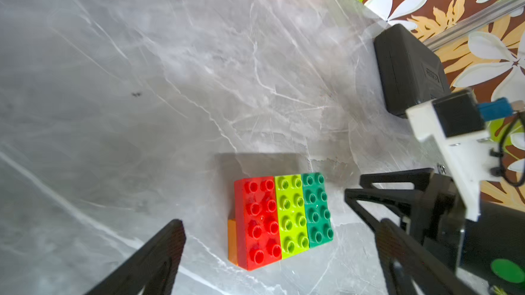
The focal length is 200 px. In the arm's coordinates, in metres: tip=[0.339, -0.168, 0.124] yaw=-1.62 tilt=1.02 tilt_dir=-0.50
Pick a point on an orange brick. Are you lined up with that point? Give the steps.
Orange brick: at (232, 238)
Spot straight below the gripper: (207, 222)
Offset right in the picture ≈ 0.021 m
Offset up in the picture ≈ -0.012 m
Picture right, in the arm's axes = (cos(yaw), sin(yaw)) = (cos(-1.62), sin(-1.62)) = (-0.049, -0.999)
Picture up, in the arm's axes = (-sin(yaw), cos(yaw)) = (0.999, -0.049)
Move = offset right × picture right + offset up × picture up = 0.021 × (-0.049, -0.999) + (-0.012) × (0.999, -0.049) = (-0.013, -0.020) m
Goal = tip + move = (0.339, -0.168) + (-0.013, -0.020) = (0.326, -0.188) m
Length of the move = √((-0.013)² + (-0.020)²) = 0.024 m
Lined up (within 0.02 m)? 0.024 ≥ 0.02, so no
